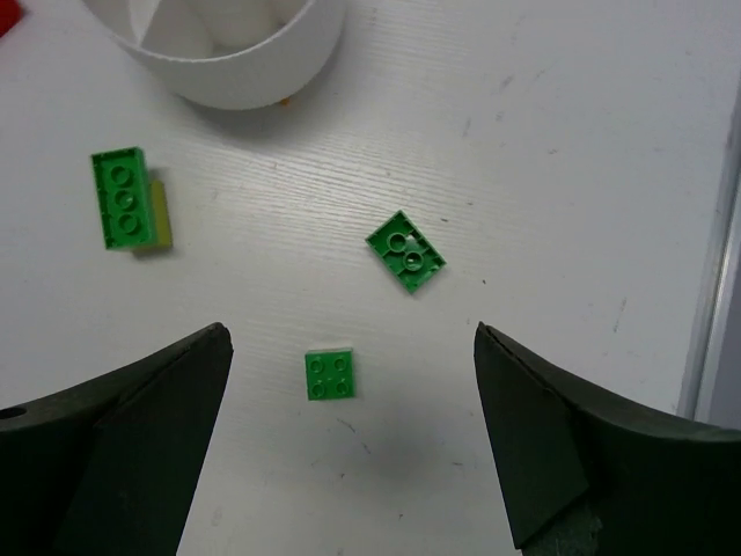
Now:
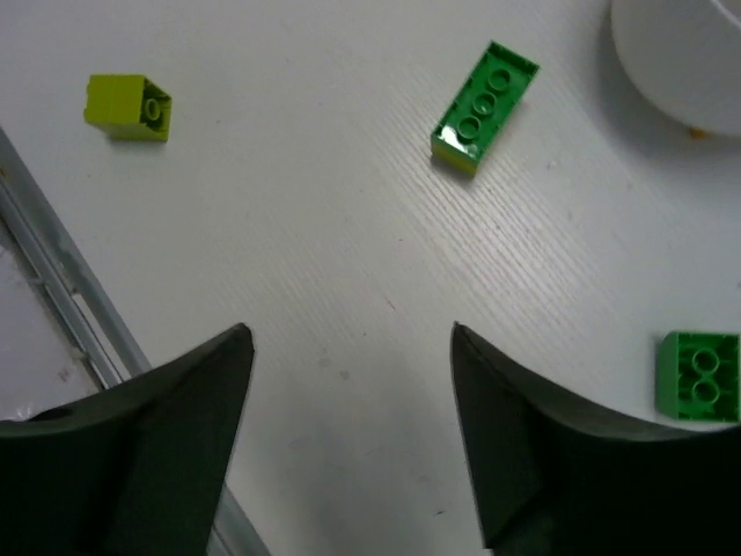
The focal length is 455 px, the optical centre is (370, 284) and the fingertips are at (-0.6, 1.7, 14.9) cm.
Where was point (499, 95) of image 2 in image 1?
[130, 184]
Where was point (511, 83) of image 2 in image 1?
[128, 171]
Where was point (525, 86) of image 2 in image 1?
[138, 166]
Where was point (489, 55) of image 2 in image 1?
[100, 163]
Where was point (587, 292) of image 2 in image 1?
[306, 255]
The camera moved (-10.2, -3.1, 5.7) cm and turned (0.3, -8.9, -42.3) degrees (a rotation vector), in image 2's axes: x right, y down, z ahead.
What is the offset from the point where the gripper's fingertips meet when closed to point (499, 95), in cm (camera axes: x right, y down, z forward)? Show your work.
Same point in image 1: (130, 184)
Lens distortion: small
Corrected for the turn = (130, 184) rotated by (-0.3, 8.9, 42.3) degrees = (328, 87)
Shift in x = 328 − 499 = -171 px
Pixels from centre = 328 − 370 = -42 px
Depth = (focal length × move right − pixels from centre × move ahead) / shift = (455 × (-10.2) − (-42) × 5.7) / (-171) = (-4641 − (-239.4)) / (-171) = -4401.6 / (-171) = 25.7 cm
Right of the camera = (x − centre x) × depth / focal length = (499 − 370) × 25.7 / 455 = 7.3 cm
Down from the camera = (y − centre y) × depth / focal length = (95 − 284) × 25.7 / 455 = -10.7 cm
Offset = (right, down, depth) − fingertips = (7.3, -10.7, 25.7) − (-0.6, 1.7, 14.9) = (7.9, -12.4, 10.8) cm
Would closing now pinch that exact spot? no
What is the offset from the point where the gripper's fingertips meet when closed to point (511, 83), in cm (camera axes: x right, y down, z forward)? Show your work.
Same point in image 1: (128, 171)
Lens distortion: small
Corrected for the turn = (128, 171) rotated by (-0.3, 8.9, 42.3) degrees = (335, 76)
Shift in x = 335 − 511 = -176 px
Pixels from centre = 335 − 370 = -35 px
Depth = (focal length × move right − pixels from centre × move ahead) / shift = (455 × (-10.2) − (-35) × 5.7) / (-176) = (-4641 − (-199.5)) / (-176) = -4441.5 / (-176) = 25.2 cm
Right of the camera = (x − centre x) × depth / focal length = (511 − 370) × 25.2 / 455 = 7.8 cm
Down from the camera = (y − centre y) × depth / focal length = (83 − 284) × 25.2 / 455 = -11.1 cm
Offset = (right, down, depth) − fingertips = (7.8, -11.1, 25.2) − (-0.6, 1.7, 14.9) = (8.4, -12.8, 10.3) cm
Would closing now pinch that exact spot? no
